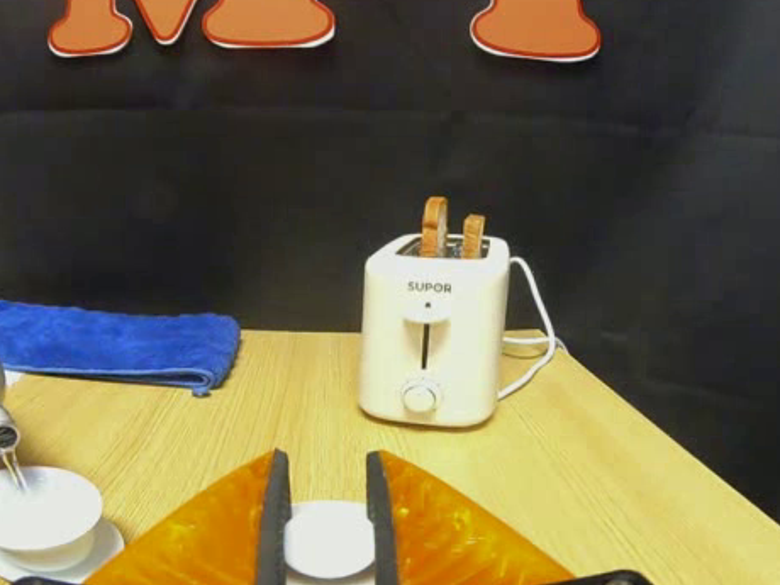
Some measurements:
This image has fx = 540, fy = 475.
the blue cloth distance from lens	57.8 cm
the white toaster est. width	11.7 cm
